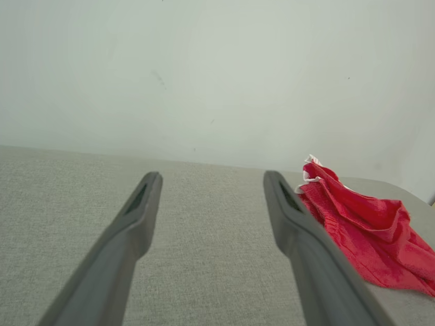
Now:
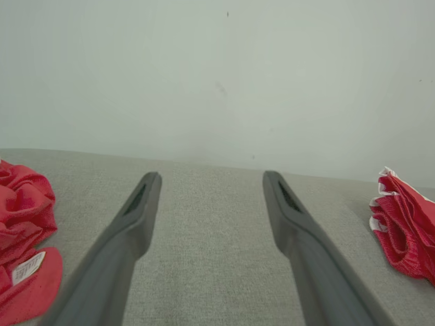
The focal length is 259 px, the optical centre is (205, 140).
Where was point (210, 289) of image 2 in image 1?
hidden
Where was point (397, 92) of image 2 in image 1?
[326, 88]
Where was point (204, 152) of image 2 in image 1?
[141, 144]
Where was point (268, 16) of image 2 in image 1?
[205, 5]
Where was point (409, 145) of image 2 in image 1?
[335, 138]
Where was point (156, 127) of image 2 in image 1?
[86, 117]
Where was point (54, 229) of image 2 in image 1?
out of view
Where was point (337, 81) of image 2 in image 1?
[272, 75]
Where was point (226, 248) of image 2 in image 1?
hidden
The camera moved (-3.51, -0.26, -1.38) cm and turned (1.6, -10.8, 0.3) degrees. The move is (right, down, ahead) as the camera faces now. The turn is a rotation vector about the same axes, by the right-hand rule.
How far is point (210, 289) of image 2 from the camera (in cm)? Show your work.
In image 1: hidden, so can't triangulate
Depth ≈ 20.6 cm
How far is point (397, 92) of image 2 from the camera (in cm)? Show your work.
In image 1: (326, 88)
Lens distortion: small
Corrected for the turn = (326, 88) rotated by (-1.6, 10.8, -0.3) degrees = (391, 89)
Shift in x = 391 - 397 = -6 px, too small to triangulate
Depth ≈ 68.3 cm
